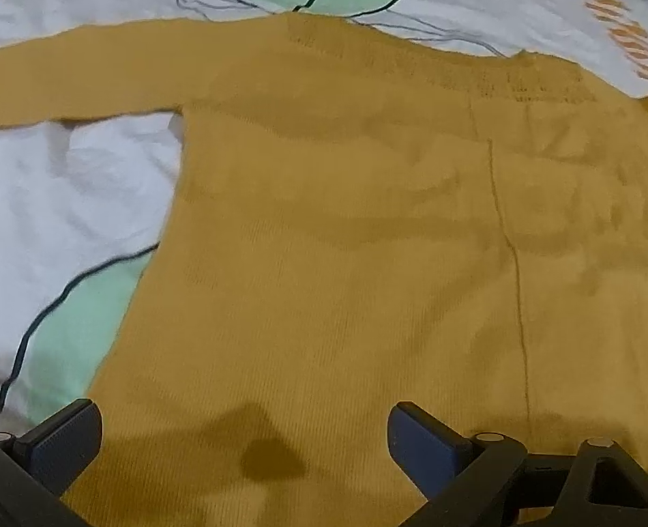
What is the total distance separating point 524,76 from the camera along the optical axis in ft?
1.28

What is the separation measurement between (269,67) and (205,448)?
272mm

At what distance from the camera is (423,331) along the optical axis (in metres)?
0.24

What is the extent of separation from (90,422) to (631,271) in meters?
0.30

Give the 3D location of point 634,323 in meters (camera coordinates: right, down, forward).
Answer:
(0.184, 0.032, 0.255)

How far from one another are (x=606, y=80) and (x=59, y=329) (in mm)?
514

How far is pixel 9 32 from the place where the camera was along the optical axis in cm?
36.4

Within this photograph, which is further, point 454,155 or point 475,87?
point 475,87

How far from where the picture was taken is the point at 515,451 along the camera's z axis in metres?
0.09

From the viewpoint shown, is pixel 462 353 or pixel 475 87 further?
pixel 475 87

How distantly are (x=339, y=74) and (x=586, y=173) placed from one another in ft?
0.63

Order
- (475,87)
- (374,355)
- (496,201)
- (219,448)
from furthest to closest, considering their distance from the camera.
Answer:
(475,87) > (496,201) > (374,355) > (219,448)

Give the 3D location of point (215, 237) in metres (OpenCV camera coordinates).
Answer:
(-0.055, -0.014, 0.255)

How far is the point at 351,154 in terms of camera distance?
0.30m

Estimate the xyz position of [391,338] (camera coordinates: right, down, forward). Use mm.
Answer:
(32, 35, 235)

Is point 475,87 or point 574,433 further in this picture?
point 475,87

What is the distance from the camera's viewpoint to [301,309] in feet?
0.78

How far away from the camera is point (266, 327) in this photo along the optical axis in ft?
0.76

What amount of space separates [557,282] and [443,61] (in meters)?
0.22

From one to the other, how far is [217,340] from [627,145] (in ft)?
1.18

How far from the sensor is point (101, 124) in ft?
0.99

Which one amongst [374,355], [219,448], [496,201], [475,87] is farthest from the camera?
[475,87]

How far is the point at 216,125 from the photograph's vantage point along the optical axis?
30.2 centimetres
